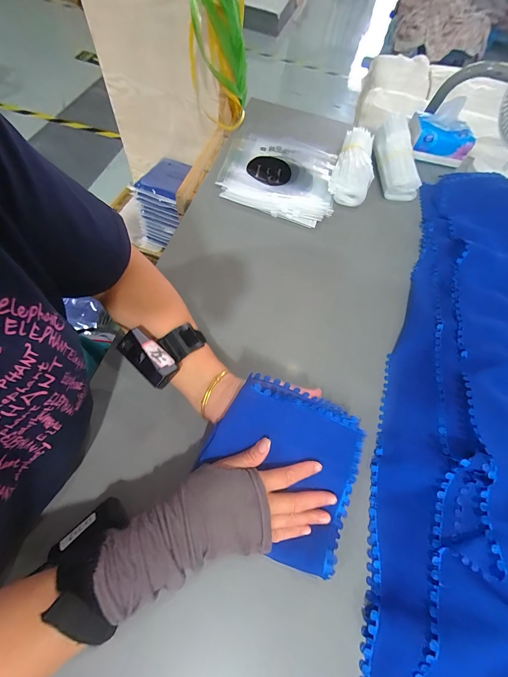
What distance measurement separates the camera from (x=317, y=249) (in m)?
0.547

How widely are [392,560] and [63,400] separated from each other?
0.396 m

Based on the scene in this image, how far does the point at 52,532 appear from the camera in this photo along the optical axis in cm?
32.2

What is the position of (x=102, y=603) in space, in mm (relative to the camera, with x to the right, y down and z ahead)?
(-122, 214, 228)

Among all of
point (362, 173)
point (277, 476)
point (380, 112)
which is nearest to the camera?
point (277, 476)

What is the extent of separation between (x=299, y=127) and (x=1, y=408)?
2.790 feet

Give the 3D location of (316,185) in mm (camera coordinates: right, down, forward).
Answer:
(134, -331, 610)

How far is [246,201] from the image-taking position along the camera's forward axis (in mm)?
560

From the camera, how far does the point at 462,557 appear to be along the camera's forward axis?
29.6cm

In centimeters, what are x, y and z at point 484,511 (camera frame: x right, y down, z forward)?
(25.5, 19.2, 31.3)

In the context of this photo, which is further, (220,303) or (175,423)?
(220,303)

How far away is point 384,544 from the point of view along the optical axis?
337 mm

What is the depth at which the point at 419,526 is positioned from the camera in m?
0.332

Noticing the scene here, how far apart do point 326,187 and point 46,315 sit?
1.875 ft

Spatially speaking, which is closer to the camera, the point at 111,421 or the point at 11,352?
the point at 11,352

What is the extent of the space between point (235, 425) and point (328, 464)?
4.89 inches

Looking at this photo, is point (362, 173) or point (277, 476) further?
point (362, 173)

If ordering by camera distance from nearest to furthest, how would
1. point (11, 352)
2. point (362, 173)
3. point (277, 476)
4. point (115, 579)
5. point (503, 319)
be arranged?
point (11, 352), point (115, 579), point (277, 476), point (503, 319), point (362, 173)

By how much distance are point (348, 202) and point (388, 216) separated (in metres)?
0.092

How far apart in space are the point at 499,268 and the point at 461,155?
0.356 meters

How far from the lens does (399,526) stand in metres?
0.340

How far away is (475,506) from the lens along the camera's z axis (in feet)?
1.047

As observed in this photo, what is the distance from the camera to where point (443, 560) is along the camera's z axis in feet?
1.002
